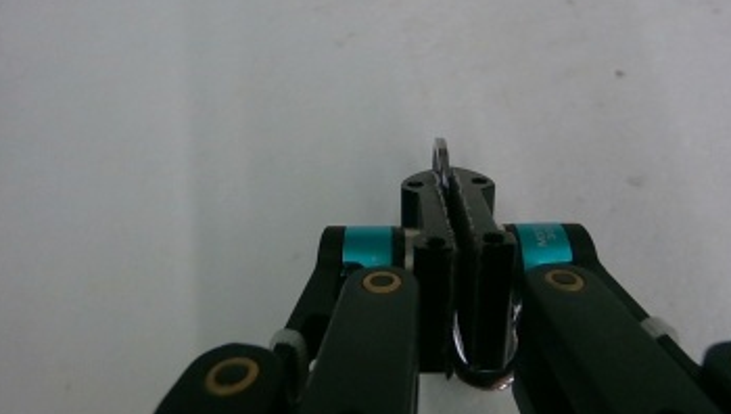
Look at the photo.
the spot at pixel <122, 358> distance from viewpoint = 130 mm
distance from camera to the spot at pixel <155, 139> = 144 mm
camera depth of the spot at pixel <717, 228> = 111 mm
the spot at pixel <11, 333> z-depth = 137 mm
